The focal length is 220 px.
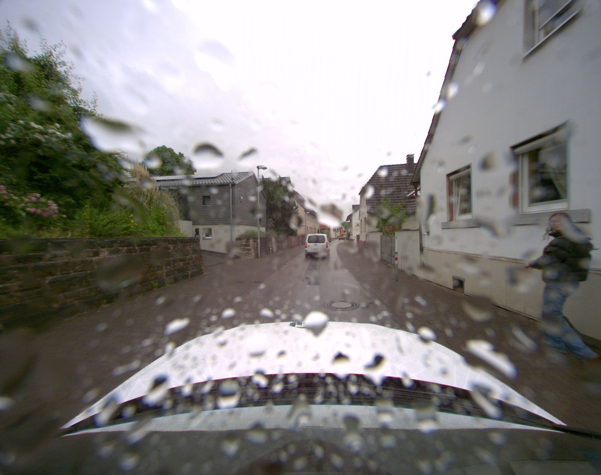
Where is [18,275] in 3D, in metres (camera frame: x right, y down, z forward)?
(-4.46, 0.60, 3.51)

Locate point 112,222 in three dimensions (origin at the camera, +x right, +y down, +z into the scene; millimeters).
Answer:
(-5030, -348, 5881)

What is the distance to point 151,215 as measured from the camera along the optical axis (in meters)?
7.64

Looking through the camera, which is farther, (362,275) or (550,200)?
(362,275)

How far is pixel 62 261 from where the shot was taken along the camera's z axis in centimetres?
410

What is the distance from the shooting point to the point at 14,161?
4.51 meters

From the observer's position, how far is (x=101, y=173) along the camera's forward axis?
5.80 m

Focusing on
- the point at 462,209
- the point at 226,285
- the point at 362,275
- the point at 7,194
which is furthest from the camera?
the point at 362,275

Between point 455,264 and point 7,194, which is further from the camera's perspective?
point 455,264

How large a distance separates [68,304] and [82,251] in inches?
39.9

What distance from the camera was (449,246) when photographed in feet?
19.7

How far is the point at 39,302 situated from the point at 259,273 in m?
6.20

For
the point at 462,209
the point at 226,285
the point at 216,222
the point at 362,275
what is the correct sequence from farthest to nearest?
the point at 216,222
the point at 362,275
the point at 226,285
the point at 462,209

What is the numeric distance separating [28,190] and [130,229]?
6.84 feet

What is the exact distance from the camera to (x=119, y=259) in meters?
5.32

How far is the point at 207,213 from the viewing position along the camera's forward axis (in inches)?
633

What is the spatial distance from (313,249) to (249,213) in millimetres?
6138

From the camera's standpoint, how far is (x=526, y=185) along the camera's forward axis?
4.12m

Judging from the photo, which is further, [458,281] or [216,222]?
[216,222]

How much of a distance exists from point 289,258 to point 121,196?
988 centimetres

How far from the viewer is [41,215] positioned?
14.5ft

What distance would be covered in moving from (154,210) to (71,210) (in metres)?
2.88

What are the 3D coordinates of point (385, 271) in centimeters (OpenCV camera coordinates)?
(344, 149, 962)
